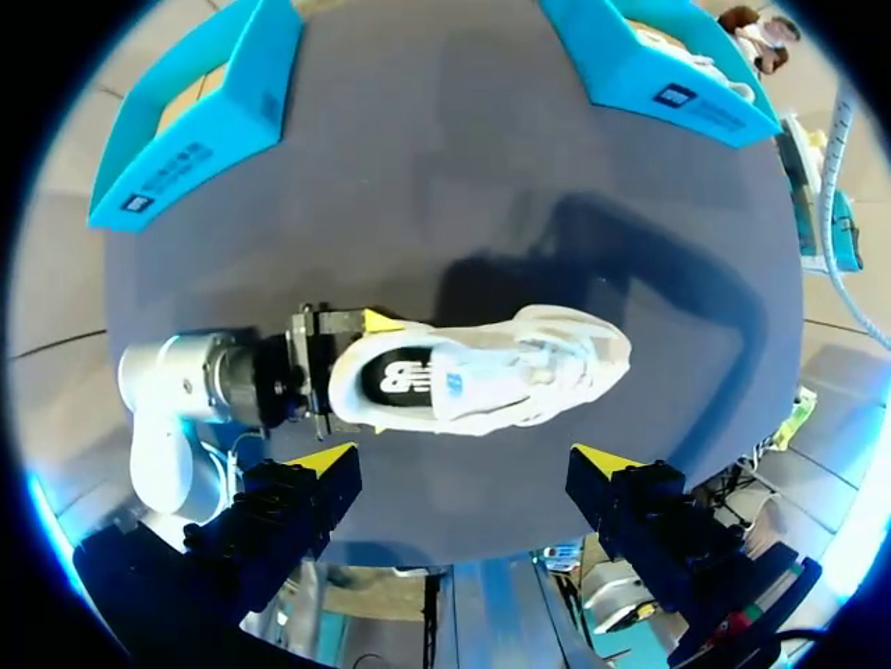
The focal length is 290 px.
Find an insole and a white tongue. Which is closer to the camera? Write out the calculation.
Insole: at (397, 375), depth ~ 27.1 cm
White tongue: at (471, 382), depth ~ 22.4 cm
Comparison: 22.4 < 27.1
Closer: white tongue
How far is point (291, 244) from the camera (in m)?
0.278
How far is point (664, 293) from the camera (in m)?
0.317
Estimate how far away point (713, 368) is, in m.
0.344
